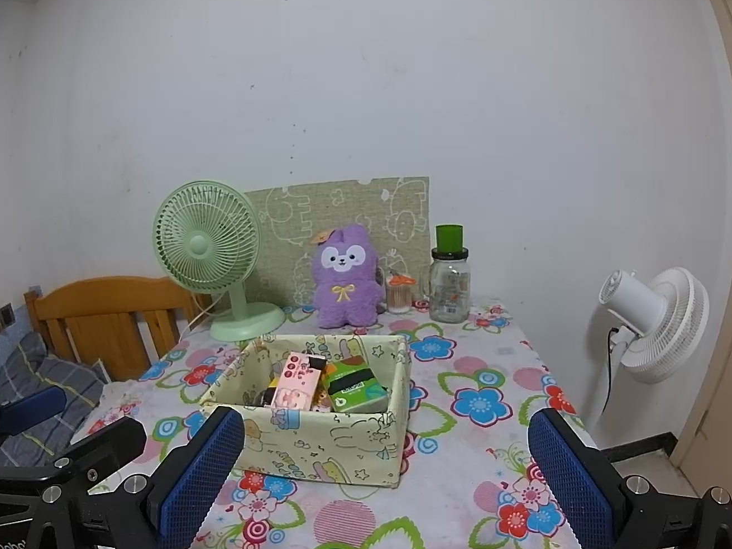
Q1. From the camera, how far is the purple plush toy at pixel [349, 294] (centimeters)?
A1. 66.1 cm

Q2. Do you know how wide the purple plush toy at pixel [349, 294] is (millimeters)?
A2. 127 mm

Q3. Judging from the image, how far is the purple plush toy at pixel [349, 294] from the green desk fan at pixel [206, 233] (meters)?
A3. 0.292 m

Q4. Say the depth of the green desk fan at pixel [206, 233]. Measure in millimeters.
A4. 528 mm

